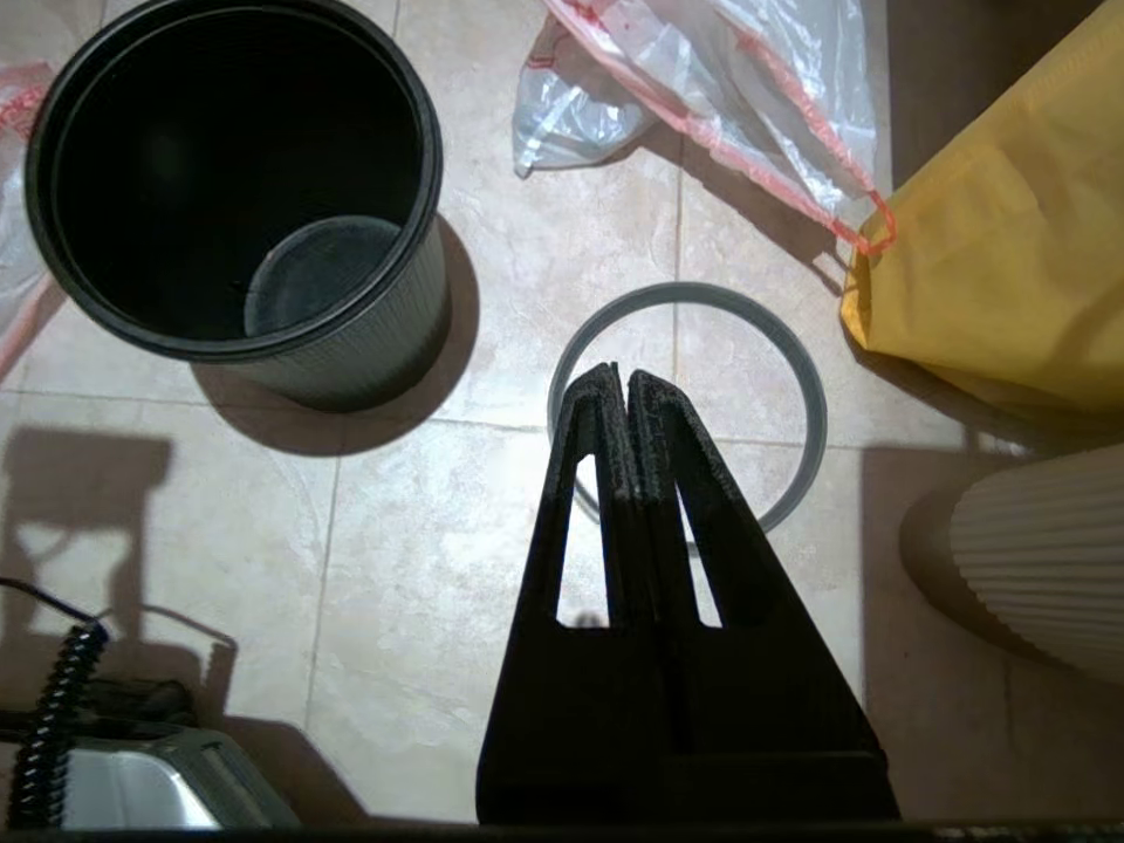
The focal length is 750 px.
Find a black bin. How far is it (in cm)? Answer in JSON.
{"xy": [165, 142], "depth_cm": 54.3}
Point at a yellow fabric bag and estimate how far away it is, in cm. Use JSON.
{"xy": [1076, 212], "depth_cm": 47.6}
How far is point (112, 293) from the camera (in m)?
0.47
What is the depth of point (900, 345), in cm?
64.7
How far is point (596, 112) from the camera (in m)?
0.71
